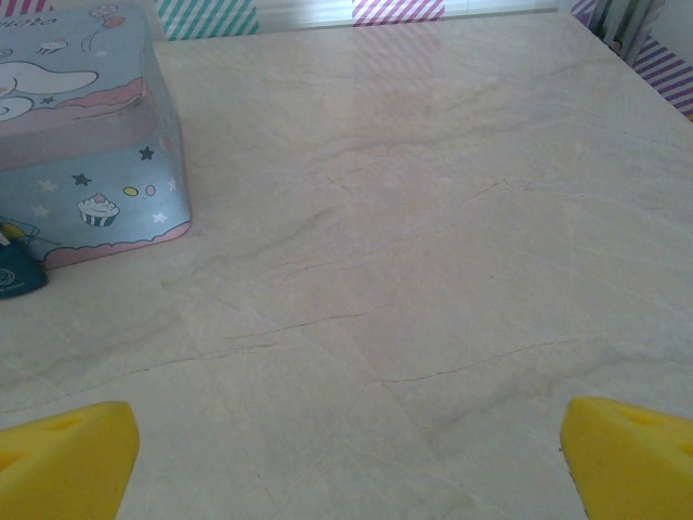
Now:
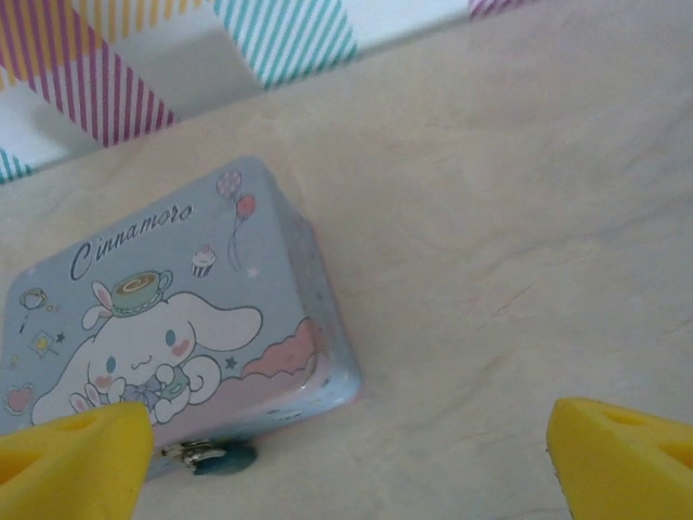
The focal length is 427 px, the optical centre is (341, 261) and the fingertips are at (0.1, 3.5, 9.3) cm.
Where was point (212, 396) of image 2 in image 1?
[16, 118]
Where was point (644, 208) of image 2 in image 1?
[458, 130]
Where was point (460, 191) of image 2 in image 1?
[319, 110]
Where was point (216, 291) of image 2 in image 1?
[55, 62]
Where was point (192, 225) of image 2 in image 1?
[51, 28]
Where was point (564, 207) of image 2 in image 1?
[400, 125]
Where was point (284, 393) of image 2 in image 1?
[97, 115]
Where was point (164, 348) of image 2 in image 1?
out of view
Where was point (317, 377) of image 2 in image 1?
[138, 115]
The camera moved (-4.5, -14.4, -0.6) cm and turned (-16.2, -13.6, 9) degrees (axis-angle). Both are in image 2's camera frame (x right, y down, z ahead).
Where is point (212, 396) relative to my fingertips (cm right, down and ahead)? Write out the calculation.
Same point in image 1: (16, 118)
Lens distortion: small
Without the rotation = (16, 118) rotated by (16.2, 13.6, -9) degrees = (101, 47)
Parallax in y = 47 − 396 = -349 px
Pixels from centre = 47 − 261 = -214 px
Depth = (focal length × move down − pixels from centre × move ahead) / parallax = (427 × (-14.4) − (-214) × (-0.6)) / (-349) = (-6148.8 − 128.4) / (-349) = -6277.2 / (-349) = 18.0 cm
Right of the camera = (x − centre x) × depth / focal length = (212 − 341) × 18.0 / 427 = -5.4 cm
Down from the camera = (y − centre y) × depth / focal length = (396 − 261) × 18.0 / 427 = 5.7 cm
From the fingertips = (right, down, depth) − fingertips = (-5.4, 5.7, 18.0) − (0.1, 3.5, 9.3) = (-5.5, 2.2, 8.7) cm
Between the fingers? no
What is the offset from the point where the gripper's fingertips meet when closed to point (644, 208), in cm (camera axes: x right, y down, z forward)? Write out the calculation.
Same point in image 1: (458, 130)
Lens distortion: small
Without the rotation = (458, 130) rotated by (16.2, 13.6, -9) degrees = (567, -75)
Parallax in y = -75 − 208 = -283 px
Pixels from centre = -75 − 261 = -336 px
Depth = (focal length × move down − pixels from centre × move ahead) / parallax = (427 × (-14.4) − (-336) × (-0.6)) / (-283) = (-6148.8 − 201.6) / (-283) = -6350.4 / (-283) = 22.4 cm
Right of the camera ≈ 16.1 cm
Down from the camera ≈ -2.8 cm
From the fingertips = (right, down, depth) − fingertips = (16.1, -2.8, 22.4) − (0.1, 3.5, 9.3) = (16.0, -6.3, 13.1) cm
Between the fingers? no
